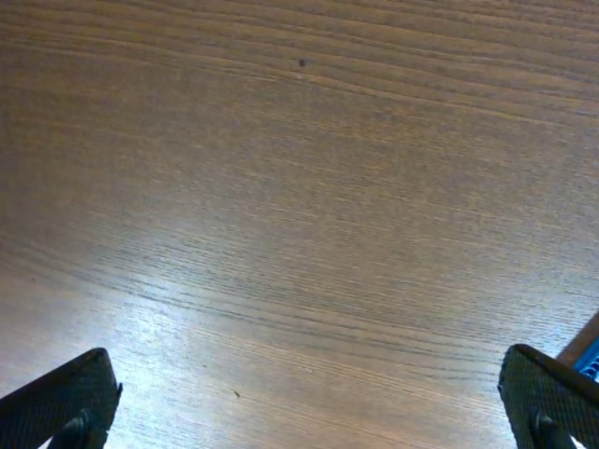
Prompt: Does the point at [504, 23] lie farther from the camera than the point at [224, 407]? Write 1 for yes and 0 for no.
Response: 0

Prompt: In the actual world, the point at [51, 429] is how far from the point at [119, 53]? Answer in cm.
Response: 23.3 cm.

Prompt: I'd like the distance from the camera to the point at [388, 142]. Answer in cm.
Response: 22.4 cm.

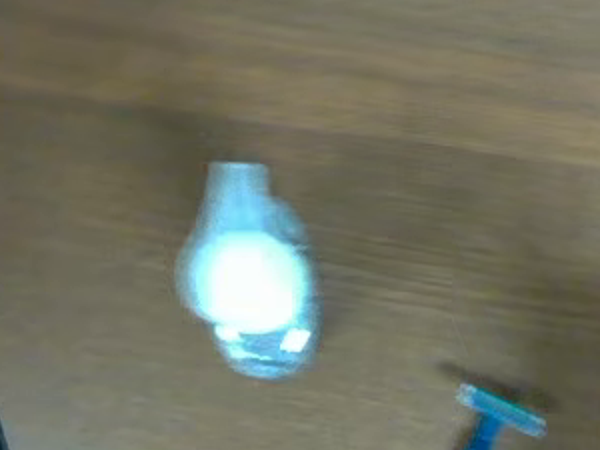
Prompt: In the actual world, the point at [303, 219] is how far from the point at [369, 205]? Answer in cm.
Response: 4.1 cm.

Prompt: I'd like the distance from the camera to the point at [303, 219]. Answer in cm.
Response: 40.0 cm.

